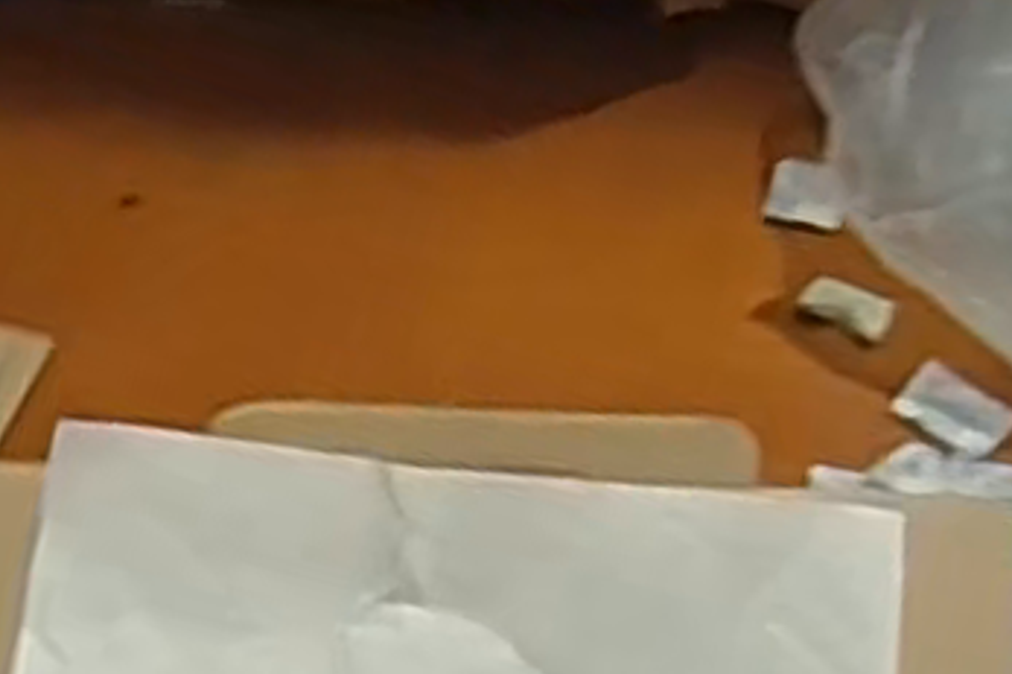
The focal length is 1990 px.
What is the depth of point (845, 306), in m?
0.78
